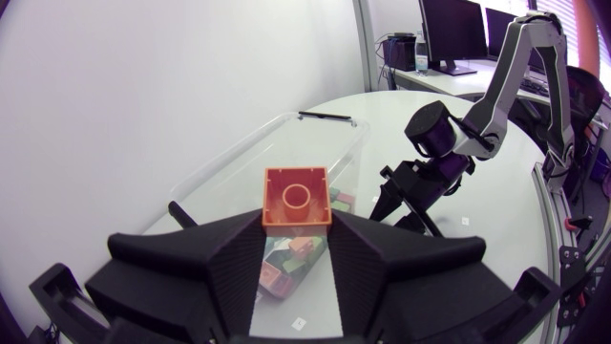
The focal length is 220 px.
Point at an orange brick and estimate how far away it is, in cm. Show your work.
Pixel: (297, 200)
Edges: (296, 167), (296, 234)
Span in pixels = 234 − 167 = 67 px
Real span ≈ 3.3 cm
Distance from the camera = focal length × real span / span in pixels = 220 × 3.3 / 67 = 10.8 cm
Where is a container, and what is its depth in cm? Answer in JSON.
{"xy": [240, 158], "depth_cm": 35.8}
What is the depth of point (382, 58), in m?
1.401
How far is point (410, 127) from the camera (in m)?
0.270
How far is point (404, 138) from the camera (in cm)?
58.6
